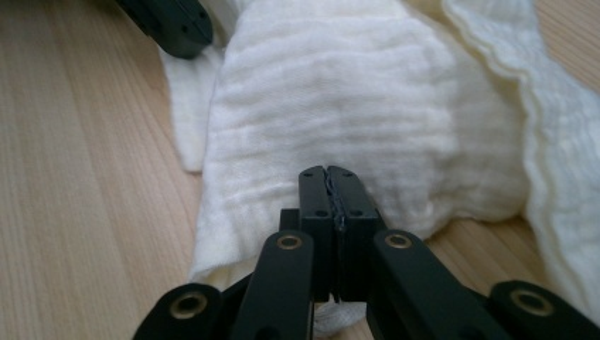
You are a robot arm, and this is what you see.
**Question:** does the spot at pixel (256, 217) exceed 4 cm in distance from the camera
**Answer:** Yes.

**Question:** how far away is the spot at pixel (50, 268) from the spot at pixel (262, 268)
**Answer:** My estimate is 10.3 cm.

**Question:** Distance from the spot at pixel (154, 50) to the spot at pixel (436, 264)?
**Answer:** Estimated: 16.0 cm.

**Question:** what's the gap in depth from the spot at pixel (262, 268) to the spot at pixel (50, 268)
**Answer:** Roughly 5.4 cm farther from the camera.

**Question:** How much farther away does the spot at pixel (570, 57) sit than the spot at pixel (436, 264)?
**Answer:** 7.5 cm farther.

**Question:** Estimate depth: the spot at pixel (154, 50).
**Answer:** The spot at pixel (154, 50) sits about 15.6 cm away.

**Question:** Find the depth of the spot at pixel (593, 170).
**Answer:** 9.1 cm or so.

